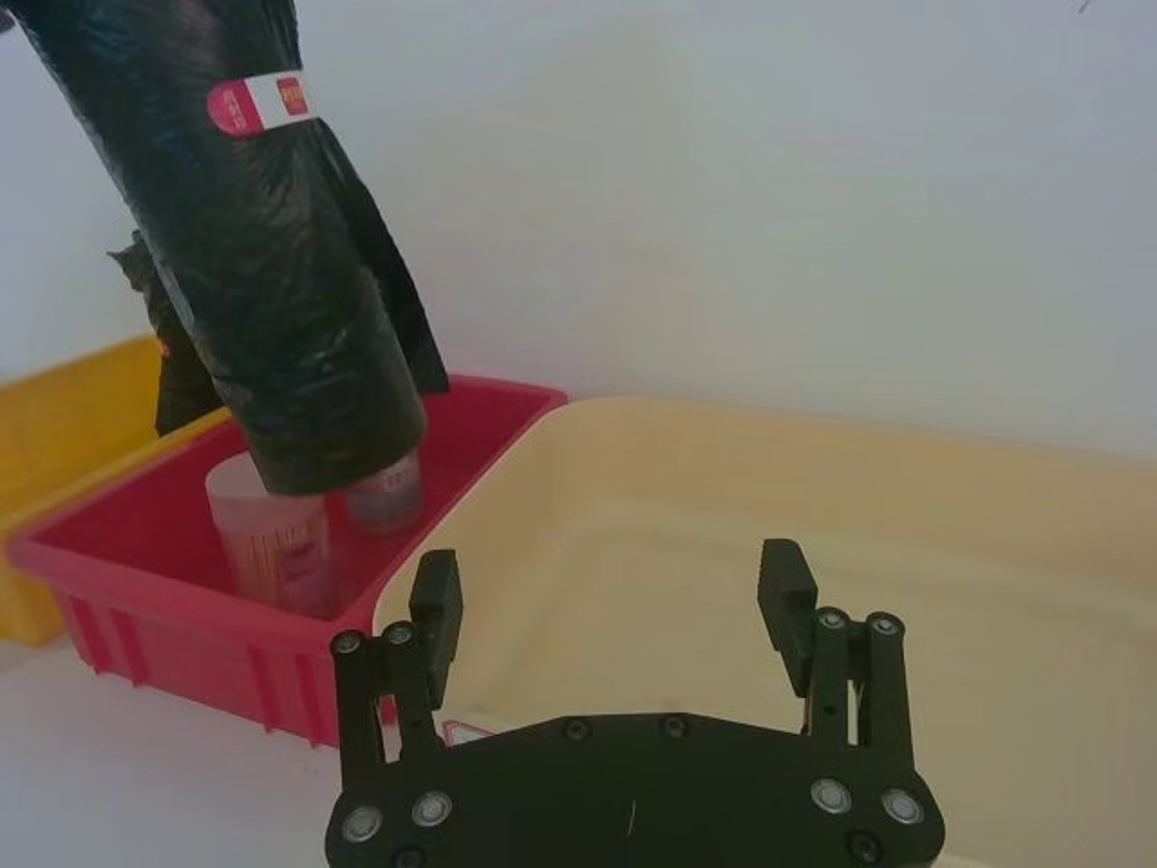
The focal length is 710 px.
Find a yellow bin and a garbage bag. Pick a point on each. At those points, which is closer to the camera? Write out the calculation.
Yellow bin: pixel (78, 416), depth ≈ 49.9 cm
Garbage bag: pixel (275, 254), depth ≈ 16.0 cm
Compare the depths: 16.0 < 49.9
Closer: garbage bag
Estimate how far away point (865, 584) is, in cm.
38.8
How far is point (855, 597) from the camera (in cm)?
38.0
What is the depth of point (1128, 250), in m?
0.331
